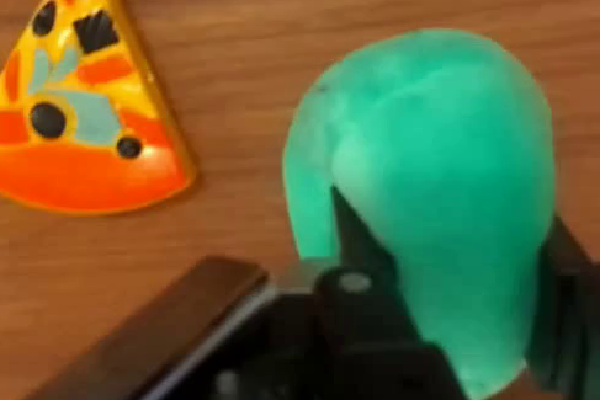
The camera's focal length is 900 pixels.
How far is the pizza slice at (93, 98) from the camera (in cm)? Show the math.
Real span ≈ 5.2 cm
Opposite edges: (11, 51), (188, 153)
Apparent span = √((188 − 11)² + (153 − 51)²) = 204 px
Depth = focal length × real span / apparent span = 900 × 5.2 / 204 = 22.9 cm
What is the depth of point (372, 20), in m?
0.234
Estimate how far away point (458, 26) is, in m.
0.231
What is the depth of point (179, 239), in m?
0.253
